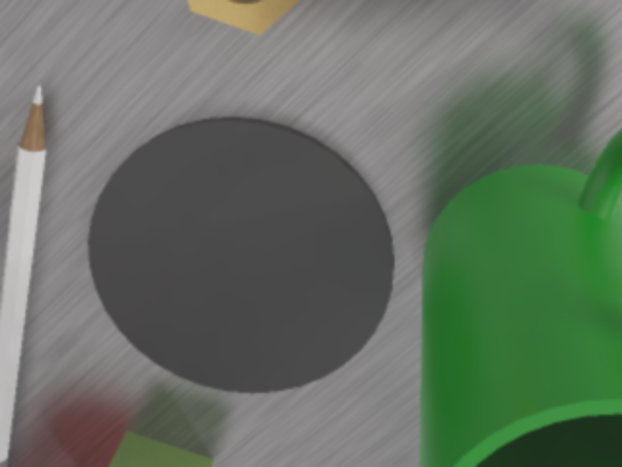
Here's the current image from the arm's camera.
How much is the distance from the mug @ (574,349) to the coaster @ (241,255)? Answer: Somewhere around 12.8 centimeters.
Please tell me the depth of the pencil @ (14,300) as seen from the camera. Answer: Roughly 27.4 centimeters from the viewpoint.
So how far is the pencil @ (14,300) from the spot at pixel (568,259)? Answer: roughly 17.3 centimeters
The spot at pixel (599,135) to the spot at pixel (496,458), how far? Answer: Somewhere around 9.5 centimeters.
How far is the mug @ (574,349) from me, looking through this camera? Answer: 15.5 centimeters from the camera.
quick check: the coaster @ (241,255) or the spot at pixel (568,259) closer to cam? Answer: That's the spot at pixel (568,259).
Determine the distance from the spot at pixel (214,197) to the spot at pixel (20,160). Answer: Looks like 5.5 centimeters.
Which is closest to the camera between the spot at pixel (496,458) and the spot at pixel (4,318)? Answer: The spot at pixel (496,458) is closer.
